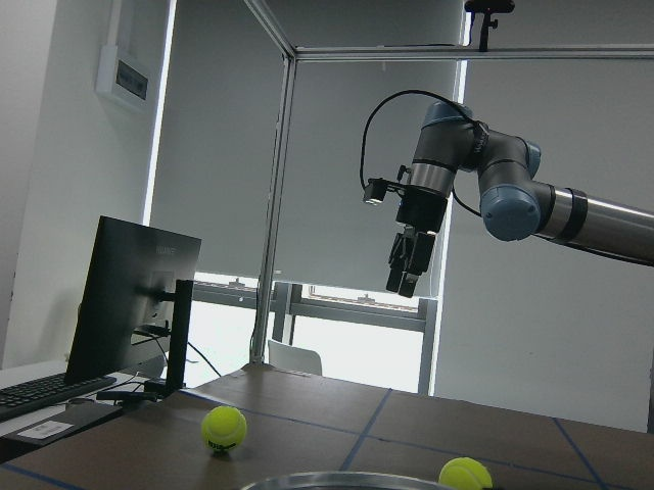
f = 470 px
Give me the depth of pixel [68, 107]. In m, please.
2.17 metres or so.
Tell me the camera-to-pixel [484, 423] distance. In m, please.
Roughly 1.04 metres from the viewpoint.
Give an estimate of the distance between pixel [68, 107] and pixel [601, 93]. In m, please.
Approximately 2.51 metres.
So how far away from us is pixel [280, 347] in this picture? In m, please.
2.13 metres or so.
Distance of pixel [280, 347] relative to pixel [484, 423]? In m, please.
~1.23 metres
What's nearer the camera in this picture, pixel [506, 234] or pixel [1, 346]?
Should be pixel [506, 234].
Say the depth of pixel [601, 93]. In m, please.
2.29 metres, roughly.
